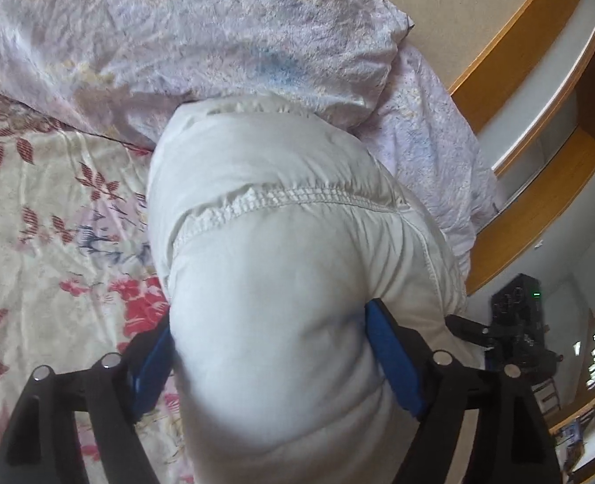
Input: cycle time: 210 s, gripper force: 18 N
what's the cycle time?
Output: The cycle time is 210 s.
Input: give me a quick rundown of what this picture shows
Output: A two-jaw gripper is around a puffy white padded item with stitched seams, lying on a bed with floral bedding, with curved wood-trimmed furniture off to the right.
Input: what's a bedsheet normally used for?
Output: It covers a mattress so there's a clean, soft layer to sleep on.
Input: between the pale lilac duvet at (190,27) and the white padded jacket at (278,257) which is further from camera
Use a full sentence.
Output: Between the pale lilac duvet at (190,27) and the white padded jacket at (278,257), the one lying at greater depth is the pale lilac duvet.
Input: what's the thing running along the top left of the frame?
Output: It's a crumpled pale lilac piece of bedding with a faint floral pattern.
